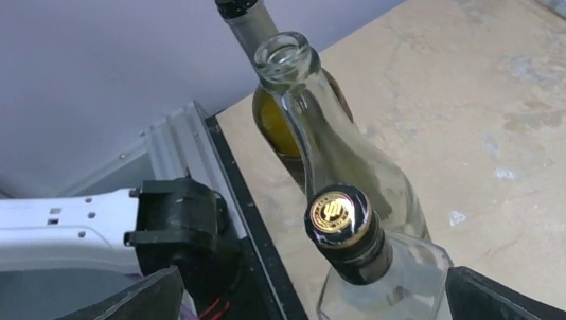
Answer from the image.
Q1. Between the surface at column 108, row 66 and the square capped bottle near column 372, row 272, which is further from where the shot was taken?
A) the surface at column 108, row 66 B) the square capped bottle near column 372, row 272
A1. A

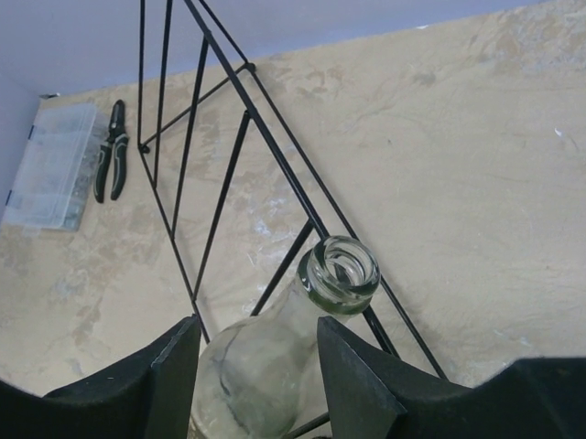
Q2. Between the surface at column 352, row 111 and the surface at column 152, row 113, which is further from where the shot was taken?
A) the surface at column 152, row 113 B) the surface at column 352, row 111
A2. A

